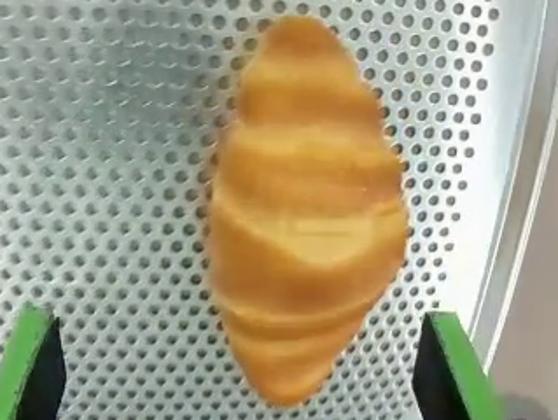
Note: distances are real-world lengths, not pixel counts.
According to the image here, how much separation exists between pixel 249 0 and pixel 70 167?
0.279 ft

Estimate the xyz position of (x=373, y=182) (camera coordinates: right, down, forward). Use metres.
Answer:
(0.029, -0.008, 0.196)

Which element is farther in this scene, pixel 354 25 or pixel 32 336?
pixel 354 25

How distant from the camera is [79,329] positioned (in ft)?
0.786

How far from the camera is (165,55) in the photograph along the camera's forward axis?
208 millimetres

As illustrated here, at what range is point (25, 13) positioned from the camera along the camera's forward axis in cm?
19.3

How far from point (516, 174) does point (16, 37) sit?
0.201m

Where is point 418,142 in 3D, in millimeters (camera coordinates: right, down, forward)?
(54, -25, 240)

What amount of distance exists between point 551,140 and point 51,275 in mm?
212

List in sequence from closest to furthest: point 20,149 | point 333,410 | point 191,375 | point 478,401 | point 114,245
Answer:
1. point 478,401
2. point 20,149
3. point 114,245
4. point 191,375
5. point 333,410

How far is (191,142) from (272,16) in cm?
5.2

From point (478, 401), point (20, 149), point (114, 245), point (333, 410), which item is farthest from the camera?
point (333, 410)

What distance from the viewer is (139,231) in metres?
0.231

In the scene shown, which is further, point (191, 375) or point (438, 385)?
point (191, 375)

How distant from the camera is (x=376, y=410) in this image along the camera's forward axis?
11.39 inches

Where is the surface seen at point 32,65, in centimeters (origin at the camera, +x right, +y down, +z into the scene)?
(-8.3, -4.8, 19.8)

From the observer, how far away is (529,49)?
234mm

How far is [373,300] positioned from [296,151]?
5.9 centimetres

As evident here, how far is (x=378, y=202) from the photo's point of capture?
0.647ft

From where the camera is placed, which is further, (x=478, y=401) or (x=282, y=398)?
(x=282, y=398)

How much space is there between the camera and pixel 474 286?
272mm

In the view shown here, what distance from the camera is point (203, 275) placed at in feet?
0.795

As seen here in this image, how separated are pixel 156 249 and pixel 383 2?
0.405ft
